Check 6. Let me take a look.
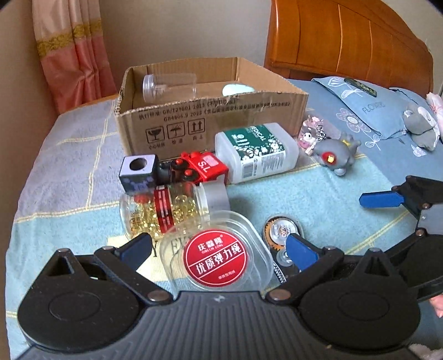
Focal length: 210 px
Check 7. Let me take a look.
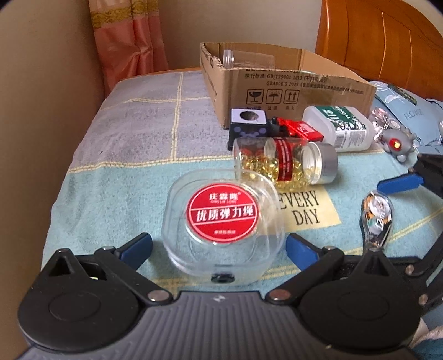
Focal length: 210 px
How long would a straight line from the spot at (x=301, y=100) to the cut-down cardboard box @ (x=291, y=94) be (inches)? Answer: 0.8 in.
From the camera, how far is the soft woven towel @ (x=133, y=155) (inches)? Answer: 8.5 in.
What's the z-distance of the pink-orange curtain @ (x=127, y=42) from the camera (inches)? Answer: 19.5 in.
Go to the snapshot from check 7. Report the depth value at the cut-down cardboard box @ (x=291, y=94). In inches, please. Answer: 8.8 in.
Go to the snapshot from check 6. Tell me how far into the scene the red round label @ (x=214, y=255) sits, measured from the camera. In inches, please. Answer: 5.3 in.
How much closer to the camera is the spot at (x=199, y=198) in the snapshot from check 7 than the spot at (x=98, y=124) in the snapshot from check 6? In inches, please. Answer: 7.3 in.
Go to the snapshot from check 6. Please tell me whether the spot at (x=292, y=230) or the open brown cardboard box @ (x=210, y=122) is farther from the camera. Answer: The open brown cardboard box @ (x=210, y=122).
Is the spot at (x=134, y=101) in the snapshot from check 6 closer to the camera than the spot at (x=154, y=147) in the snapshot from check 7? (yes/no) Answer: No.
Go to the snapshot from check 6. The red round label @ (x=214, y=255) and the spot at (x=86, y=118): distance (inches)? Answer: 14.6 in.
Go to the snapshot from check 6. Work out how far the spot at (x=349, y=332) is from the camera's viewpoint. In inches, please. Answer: 1.4 in.
